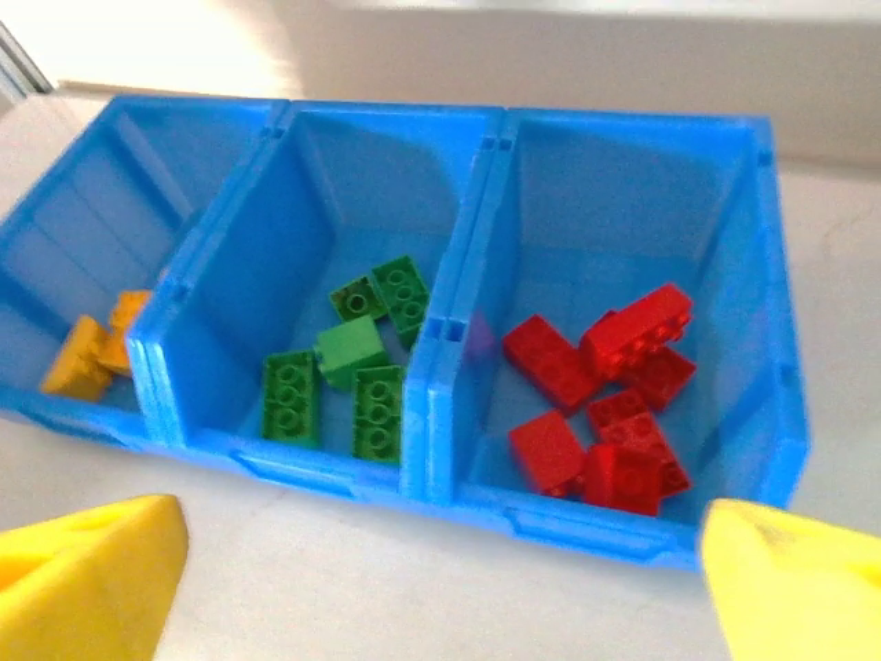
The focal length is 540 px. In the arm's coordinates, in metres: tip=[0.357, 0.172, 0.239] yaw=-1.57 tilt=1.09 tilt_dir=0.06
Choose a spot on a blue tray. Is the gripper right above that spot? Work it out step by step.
Blue tray: at (430, 400)
Going straight down, the gripper lands at: (490, 648)
Error right in the image ~ -0.019 m
Error up in the image ~ 0.087 m
Image right, in the arm's axes = (cos(yaw), sin(yaw)) = (cos(-1.57), sin(-1.57)) = (0.001, -1.000)
Image up, in the arm's axes = (-sin(yaw), cos(yaw)) = (1.000, 0.001)
Move = error right * image right + error up * image up = -0.019 * (0.001, -1.000) + 0.087 * (1.000, 0.001) = (0.087, 0.019) m
Goal = tip + move = (0.357, 0.172) + (0.087, 0.019) = (0.444, 0.191) m
Distance to move = sqrt(0.087**2 + 0.019**2) = 0.089 m
Lined up (within 0.02 m)? 0.089 >= 0.02, so no
